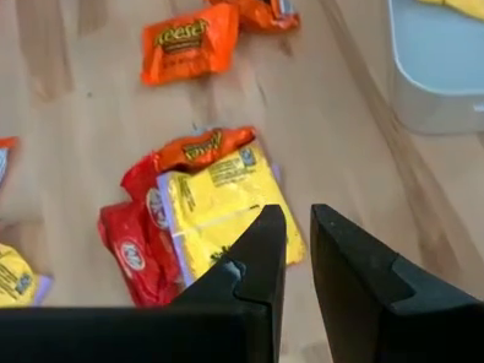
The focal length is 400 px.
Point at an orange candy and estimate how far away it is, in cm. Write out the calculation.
Pixel: (189, 42)
Endpoints: (184, 16), (196, 76)
Size in pixels = sqrt((196 - 184)**2 + (76 - 16)**2) = 61 px
True size ~ 4.6 cm
Depth = focal length * true size / size in pixels = 400 * 4.6 / 61 = 30.2 cm
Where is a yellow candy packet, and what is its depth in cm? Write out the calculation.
Pixel: (216, 199)
Endpoints: (170, 231), (283, 199)
Size in pixels = sqrt((283 - 170)**2 + (231 - 199)**2) = 117 px
True size ~ 7.3 cm
Depth = focal length * true size / size in pixels = 400 * 7.3 / 117 = 25.0 cm
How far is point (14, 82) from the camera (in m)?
0.340
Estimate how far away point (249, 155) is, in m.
0.263
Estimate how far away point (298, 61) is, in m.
0.292
